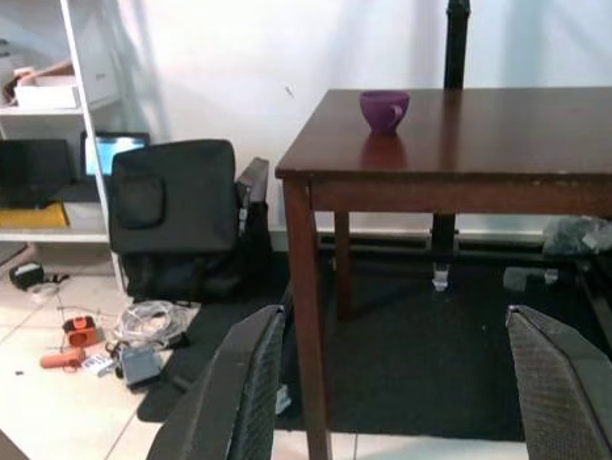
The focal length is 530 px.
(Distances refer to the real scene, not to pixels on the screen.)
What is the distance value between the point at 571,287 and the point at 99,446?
129.3 centimetres

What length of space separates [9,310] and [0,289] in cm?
16.0

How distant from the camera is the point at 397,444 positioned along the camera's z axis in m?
1.063

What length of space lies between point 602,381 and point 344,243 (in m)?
1.291

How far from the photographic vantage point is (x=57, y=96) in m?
1.508

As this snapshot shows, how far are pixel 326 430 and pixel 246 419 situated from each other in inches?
36.02

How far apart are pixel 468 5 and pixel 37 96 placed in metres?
1.161

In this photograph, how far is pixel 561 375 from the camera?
81mm

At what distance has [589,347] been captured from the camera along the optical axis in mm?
88

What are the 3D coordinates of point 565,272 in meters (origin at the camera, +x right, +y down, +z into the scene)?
(0.750, 0.123, 1.483)

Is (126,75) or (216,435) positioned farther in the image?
(126,75)

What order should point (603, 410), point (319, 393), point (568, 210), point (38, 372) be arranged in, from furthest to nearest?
point (38, 372) → point (319, 393) → point (568, 210) → point (603, 410)

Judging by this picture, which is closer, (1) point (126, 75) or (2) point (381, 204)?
(2) point (381, 204)

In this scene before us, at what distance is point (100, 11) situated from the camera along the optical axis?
1.605 meters

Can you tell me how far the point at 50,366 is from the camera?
1.366 m

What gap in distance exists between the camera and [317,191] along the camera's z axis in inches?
29.32

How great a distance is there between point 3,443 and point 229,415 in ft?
2.840

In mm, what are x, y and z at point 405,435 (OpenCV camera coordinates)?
(208, 428, 1079)

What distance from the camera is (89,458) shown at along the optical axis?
1.090 meters

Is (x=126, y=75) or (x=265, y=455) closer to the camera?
(x=265, y=455)

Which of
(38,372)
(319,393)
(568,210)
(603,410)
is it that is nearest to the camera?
(603,410)

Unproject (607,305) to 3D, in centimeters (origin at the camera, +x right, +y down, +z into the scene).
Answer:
(72.4, 18.1, 122.2)

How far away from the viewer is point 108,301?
1.646 metres
